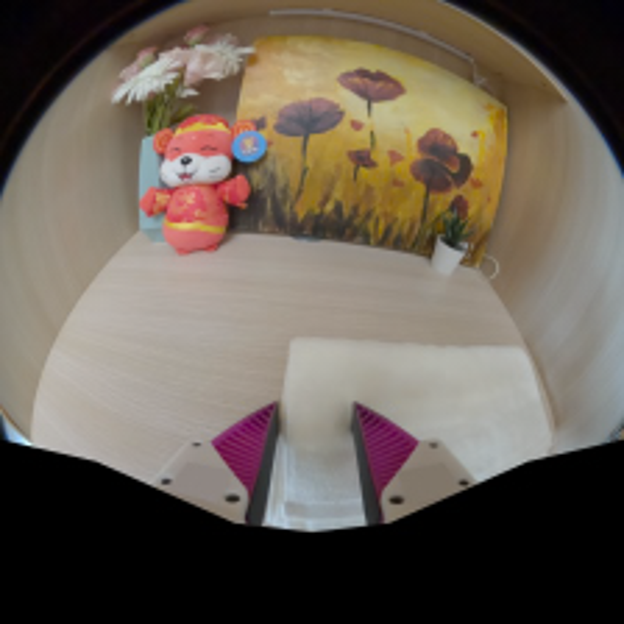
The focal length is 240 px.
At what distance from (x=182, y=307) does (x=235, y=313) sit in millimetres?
69

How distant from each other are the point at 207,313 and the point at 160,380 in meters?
0.097

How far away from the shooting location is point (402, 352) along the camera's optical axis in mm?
238

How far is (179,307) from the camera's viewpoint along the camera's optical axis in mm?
263

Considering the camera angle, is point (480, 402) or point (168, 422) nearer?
point (168, 422)

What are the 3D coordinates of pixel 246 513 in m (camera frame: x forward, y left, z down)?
(0.055, 0.021, 0.066)

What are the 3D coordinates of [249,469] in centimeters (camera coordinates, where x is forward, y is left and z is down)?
(8.3, 2.6, 6.5)

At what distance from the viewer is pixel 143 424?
6.27 inches

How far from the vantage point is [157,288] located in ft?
0.924

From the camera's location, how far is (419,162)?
0.313 metres

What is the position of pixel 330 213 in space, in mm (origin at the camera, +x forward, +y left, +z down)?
(370, -28, -158)

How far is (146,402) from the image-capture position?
0.575ft

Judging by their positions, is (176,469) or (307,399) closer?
(176,469)

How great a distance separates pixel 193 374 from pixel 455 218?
1.431 ft

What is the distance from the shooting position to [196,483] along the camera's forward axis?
6.5cm

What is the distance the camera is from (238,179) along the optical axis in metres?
0.300

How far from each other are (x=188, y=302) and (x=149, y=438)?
0.170 m

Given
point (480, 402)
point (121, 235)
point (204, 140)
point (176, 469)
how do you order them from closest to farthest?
point (176, 469), point (480, 402), point (204, 140), point (121, 235)

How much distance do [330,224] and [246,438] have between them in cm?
34.8

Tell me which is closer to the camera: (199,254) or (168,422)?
(168,422)

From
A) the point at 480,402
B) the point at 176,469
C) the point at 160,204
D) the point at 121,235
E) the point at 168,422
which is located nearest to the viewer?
the point at 176,469

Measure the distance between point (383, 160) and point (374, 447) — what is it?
0.378 m

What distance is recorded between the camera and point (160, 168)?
271 millimetres
